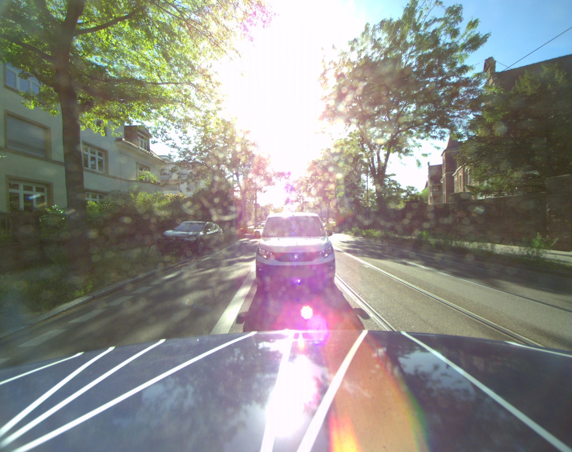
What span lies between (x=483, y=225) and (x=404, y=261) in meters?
6.20

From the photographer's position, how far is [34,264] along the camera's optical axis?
742 cm

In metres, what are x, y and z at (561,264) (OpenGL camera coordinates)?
(8.47, -1.18, -6.38)

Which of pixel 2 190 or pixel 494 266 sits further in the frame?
pixel 2 190

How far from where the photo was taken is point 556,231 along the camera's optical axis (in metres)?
7.77

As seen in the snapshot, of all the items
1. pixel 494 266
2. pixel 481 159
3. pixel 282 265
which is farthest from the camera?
pixel 481 159

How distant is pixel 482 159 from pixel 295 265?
56.0 feet

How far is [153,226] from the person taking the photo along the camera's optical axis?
1388 centimetres

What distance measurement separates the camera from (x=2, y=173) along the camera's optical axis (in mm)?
10663

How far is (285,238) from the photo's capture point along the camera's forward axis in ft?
21.3

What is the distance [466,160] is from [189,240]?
735 inches

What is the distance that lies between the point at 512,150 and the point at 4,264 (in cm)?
2298

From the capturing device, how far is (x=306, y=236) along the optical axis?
20.8 ft

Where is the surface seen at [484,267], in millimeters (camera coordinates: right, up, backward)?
(6597, -1378, -6997)

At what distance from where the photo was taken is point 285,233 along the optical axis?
22.0 ft

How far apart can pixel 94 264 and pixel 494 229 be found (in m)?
16.2

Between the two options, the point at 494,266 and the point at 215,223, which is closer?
the point at 494,266

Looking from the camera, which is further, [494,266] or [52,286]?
[494,266]

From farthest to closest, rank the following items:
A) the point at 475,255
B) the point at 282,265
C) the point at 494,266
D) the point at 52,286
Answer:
the point at 475,255, the point at 494,266, the point at 52,286, the point at 282,265

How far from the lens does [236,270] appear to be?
7671mm

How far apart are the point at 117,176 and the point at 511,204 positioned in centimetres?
2535

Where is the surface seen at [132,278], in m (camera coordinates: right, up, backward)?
(-4.35, -1.47, -6.28)

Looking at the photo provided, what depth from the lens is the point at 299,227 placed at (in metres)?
6.31
